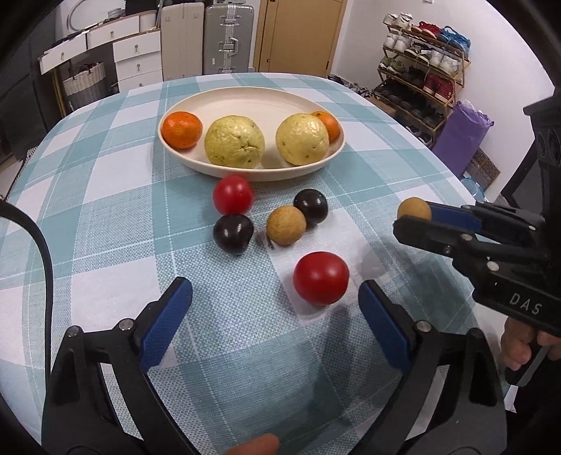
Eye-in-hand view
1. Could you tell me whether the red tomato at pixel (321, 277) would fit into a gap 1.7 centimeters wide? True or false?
false
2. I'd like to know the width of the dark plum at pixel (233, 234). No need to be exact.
Looks like 3 centimeters.
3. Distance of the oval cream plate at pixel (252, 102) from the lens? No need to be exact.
It's about 32 centimeters away.
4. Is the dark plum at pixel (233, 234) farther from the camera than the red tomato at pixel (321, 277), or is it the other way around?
The dark plum is the more distant one.
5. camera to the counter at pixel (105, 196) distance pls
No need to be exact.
Approximately 18 centimeters.
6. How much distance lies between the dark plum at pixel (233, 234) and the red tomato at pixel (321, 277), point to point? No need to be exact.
Straight line: 7 centimeters.
